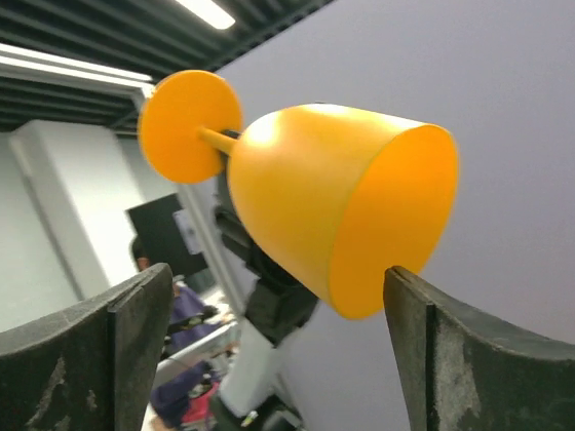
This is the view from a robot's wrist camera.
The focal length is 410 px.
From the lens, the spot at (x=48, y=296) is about 3.6 m away.
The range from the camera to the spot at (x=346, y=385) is 0.8 m.
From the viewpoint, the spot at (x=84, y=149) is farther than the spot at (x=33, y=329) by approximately 3.9 m.
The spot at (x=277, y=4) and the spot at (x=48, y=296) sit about 3.2 m from each other.
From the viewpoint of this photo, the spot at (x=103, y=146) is 4.2 m away.
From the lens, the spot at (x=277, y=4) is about 3.5 m away.
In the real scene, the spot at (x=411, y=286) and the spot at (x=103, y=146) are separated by 4.5 m, point to point.
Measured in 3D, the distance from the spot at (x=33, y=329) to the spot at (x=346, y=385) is 0.8 m.
